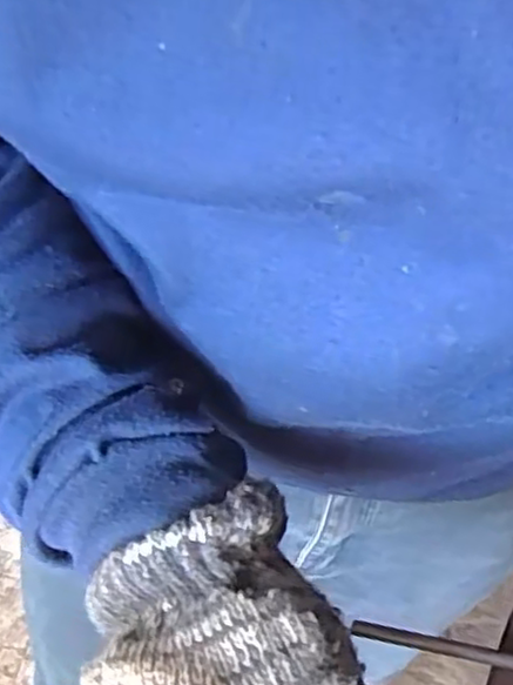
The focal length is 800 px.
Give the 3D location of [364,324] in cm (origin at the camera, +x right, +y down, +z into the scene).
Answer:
(3.0, -0.4, 23.4)

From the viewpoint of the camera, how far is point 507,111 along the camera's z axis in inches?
6.83

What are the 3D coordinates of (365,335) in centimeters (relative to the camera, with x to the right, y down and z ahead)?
(3.0, -0.1, 23.5)

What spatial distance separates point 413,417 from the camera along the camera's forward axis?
26.1cm

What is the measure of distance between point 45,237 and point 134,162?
0.273 feet

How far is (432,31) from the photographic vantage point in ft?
0.576

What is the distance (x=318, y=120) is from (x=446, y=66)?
0.028 m

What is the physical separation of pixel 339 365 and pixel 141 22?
10.7 cm

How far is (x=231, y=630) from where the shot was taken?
200 millimetres

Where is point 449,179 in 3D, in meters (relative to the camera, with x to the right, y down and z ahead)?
(0.040, -0.034, 0.184)

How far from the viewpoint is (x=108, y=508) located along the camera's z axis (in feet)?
0.759

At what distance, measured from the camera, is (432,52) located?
0.579 feet

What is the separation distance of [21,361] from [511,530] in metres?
0.330

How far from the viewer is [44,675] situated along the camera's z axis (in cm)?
56.3

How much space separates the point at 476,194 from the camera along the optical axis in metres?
0.185

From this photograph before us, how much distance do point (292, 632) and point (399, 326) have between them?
8.7cm

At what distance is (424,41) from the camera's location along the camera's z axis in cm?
17.7

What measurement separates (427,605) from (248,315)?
1.189ft
